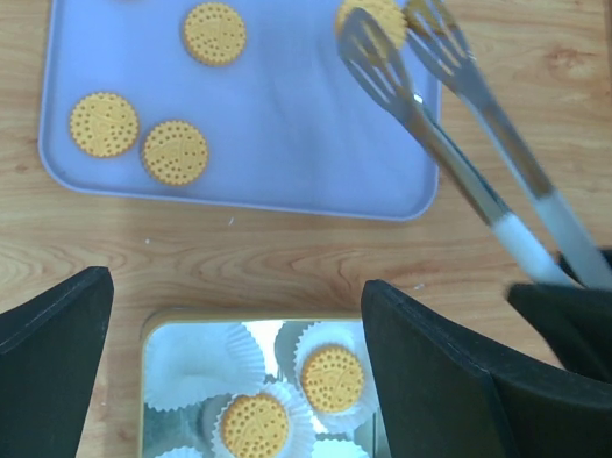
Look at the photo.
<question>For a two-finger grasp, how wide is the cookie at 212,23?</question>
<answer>Approximately 1.9 in.</answer>
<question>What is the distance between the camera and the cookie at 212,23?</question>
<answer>About 15.0 in.</answer>
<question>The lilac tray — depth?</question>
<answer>The lilac tray sits about 15.7 in away.</answer>
